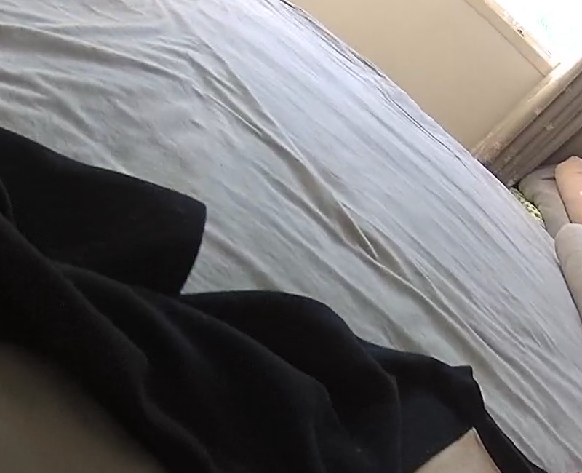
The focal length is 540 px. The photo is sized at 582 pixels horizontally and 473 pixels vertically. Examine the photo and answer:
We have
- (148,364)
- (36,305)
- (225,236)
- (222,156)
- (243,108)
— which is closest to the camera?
(36,305)

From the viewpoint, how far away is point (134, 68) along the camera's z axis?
0.391 meters

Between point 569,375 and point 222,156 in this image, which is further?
point 569,375

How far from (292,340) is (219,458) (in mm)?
78

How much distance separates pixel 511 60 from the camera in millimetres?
2246

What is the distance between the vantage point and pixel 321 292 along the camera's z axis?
32.4 centimetres

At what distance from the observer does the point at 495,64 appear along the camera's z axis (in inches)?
89.10

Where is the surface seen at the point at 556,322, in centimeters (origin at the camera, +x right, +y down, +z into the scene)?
(41.0, 11.1, 76.2)

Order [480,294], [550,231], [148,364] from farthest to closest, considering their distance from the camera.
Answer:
[550,231] > [480,294] > [148,364]

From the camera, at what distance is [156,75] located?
406mm

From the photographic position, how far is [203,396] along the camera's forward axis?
0.179 meters

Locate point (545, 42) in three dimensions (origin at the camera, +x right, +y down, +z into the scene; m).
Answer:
(1.188, -0.970, 2.265)

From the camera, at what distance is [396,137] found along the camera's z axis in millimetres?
853

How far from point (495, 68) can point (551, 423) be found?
2158mm

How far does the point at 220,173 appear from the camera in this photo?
0.351m

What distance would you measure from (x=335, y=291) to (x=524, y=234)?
90.6 centimetres

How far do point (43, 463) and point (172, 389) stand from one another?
0.052 metres

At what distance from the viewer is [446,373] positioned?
12.84 inches

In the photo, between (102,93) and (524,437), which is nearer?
(102,93)

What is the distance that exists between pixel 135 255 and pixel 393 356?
17.1cm

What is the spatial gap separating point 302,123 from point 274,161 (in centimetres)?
14.6

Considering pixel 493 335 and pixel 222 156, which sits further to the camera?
pixel 493 335

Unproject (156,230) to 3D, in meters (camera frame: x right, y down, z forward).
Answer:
(-0.053, -0.003, 0.213)
